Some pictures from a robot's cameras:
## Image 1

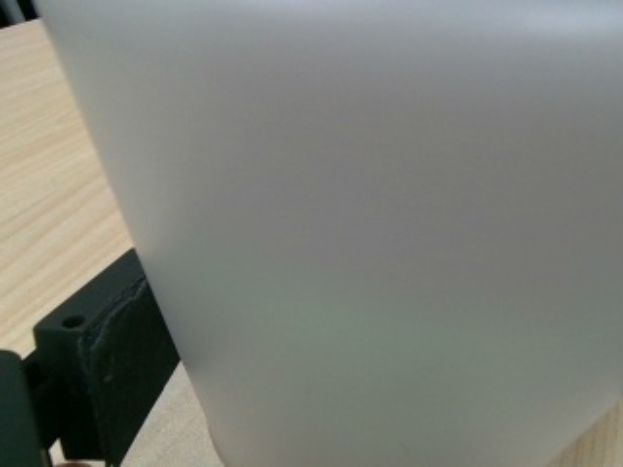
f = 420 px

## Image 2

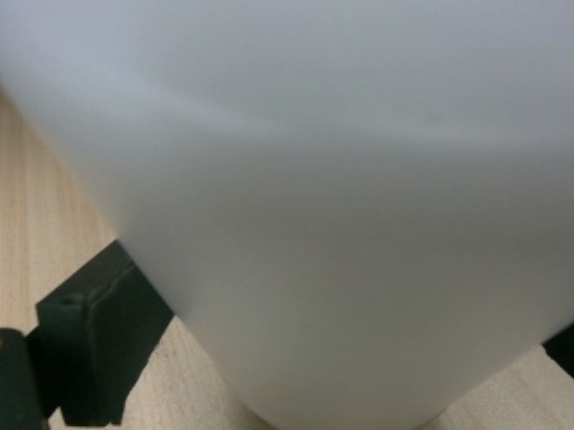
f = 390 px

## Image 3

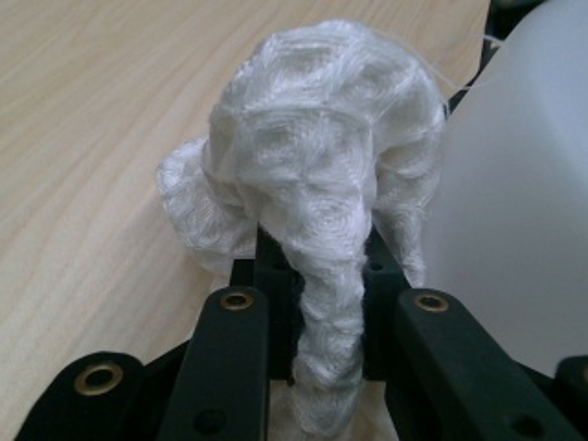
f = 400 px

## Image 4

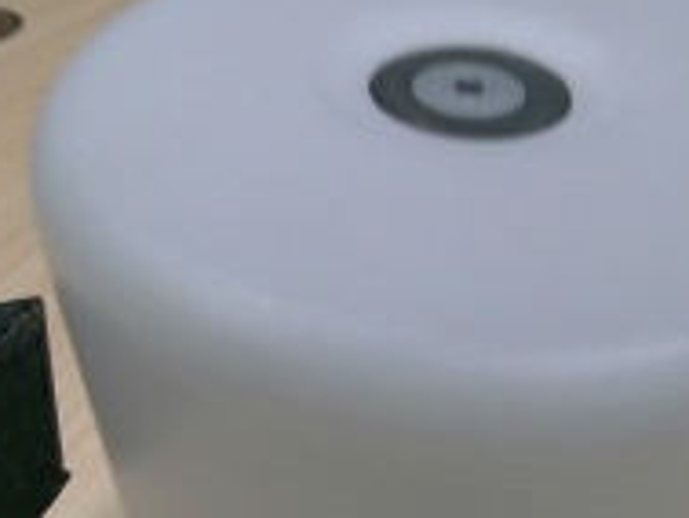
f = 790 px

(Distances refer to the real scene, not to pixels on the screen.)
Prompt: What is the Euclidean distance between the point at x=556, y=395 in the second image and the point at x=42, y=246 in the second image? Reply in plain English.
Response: Going straight from the point at x=556, y=395 in the second image to the point at x=42, y=246 in the second image covers 19.7 centimeters.

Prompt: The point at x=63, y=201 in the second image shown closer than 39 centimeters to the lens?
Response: Yes.

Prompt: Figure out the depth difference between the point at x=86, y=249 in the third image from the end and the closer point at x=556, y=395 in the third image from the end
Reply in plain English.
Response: Seen from the camera, the point at x=86, y=249 in the third image from the end lies further off than the point at x=556, y=395 in the third image from the end by about 4.2 centimeters.

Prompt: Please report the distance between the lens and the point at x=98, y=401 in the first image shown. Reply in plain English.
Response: From the look of it, the point at x=98, y=401 in the first image shown is 6.6 centimeters from the camera.

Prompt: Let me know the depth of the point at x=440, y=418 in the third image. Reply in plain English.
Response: The camera is separated from the point at x=440, y=418 in the third image by 5.5 centimeters.

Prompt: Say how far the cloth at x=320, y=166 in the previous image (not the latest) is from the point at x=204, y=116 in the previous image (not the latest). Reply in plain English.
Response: The Euclidean distance from the cloth at x=320, y=166 in the previous image (not the latest) to the point at x=204, y=116 in the previous image (not the latest) measures 14.5 centimeters.

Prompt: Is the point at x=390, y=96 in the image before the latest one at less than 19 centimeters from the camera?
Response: Yes.

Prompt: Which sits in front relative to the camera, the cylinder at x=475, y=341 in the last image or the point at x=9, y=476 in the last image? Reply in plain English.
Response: Of the cylinder at x=475, y=341 in the last image and the point at x=9, y=476 in the last image, the lower depth value goes to the cylinder at x=475, y=341 in the last image.

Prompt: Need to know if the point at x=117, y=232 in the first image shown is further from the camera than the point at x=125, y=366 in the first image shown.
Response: Yes.

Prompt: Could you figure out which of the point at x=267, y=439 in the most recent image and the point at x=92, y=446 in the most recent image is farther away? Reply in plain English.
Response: When the point at x=267, y=439 in the most recent image and the point at x=92, y=446 in the most recent image are compared by camera distance, the farther is the point at x=92, y=446 in the most recent image.

